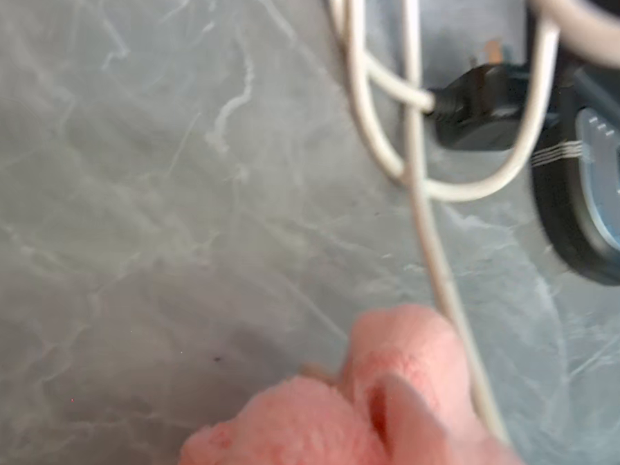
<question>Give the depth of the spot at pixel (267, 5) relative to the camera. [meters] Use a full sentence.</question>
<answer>The spot at pixel (267, 5) is at a depth of 0.172 meters.</answer>
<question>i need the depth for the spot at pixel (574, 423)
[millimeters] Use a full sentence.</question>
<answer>The spot at pixel (574, 423) appears at a camera distance of 222 millimeters.</answer>
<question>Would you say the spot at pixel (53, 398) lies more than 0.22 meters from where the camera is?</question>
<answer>no</answer>
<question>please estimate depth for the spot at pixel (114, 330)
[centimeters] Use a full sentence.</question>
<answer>The spot at pixel (114, 330) appears at a camera distance of 12.7 centimeters.</answer>
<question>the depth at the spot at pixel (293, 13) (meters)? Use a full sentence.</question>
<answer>Relative to the camera, the spot at pixel (293, 13) sits at a depth of 0.178 meters.</answer>
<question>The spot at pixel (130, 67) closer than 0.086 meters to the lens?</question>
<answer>no</answer>
